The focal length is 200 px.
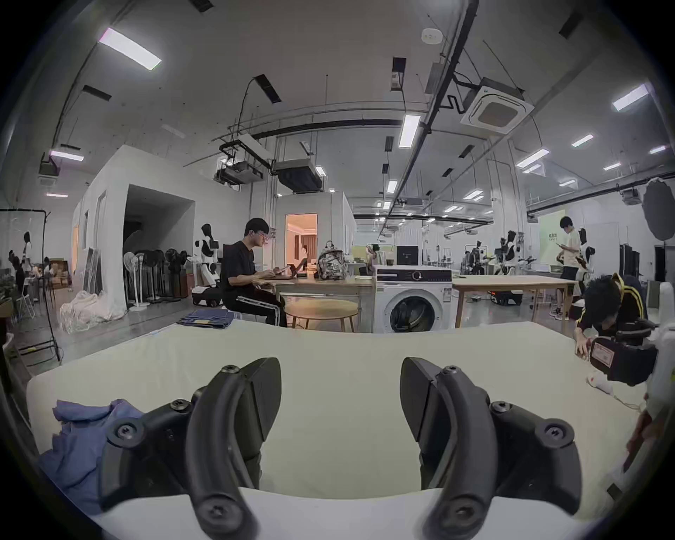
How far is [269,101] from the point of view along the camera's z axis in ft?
12.459

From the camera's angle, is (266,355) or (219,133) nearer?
(266,355)

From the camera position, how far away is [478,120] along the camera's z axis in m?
2.171

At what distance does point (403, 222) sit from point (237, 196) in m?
6.488

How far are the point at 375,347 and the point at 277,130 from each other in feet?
15.002

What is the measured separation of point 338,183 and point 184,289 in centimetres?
755.6

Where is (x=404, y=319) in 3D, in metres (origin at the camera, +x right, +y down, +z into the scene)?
(0.519, 0.378, 1.469)

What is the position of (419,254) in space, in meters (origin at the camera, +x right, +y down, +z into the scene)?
(3.344, -0.684, 7.787)

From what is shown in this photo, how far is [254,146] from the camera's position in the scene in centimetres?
361.0

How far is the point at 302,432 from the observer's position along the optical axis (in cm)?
32.2

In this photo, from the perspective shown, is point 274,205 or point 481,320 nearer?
point 481,320

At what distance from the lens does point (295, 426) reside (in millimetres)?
336

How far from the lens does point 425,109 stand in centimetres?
325.5

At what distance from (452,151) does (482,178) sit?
1574mm

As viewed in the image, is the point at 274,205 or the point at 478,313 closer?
the point at 478,313

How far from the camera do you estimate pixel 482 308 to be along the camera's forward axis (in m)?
3.370

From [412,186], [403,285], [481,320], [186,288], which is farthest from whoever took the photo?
[412,186]

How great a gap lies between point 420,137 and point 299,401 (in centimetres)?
497.2

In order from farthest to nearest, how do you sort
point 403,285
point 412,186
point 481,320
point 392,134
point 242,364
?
point 412,186 > point 392,134 > point 481,320 > point 403,285 > point 242,364

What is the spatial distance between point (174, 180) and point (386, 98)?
5197 millimetres

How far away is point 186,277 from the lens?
3799mm

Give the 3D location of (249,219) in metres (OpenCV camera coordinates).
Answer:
(-2.856, -1.657, 5.917)

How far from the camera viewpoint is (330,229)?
641.0 centimetres
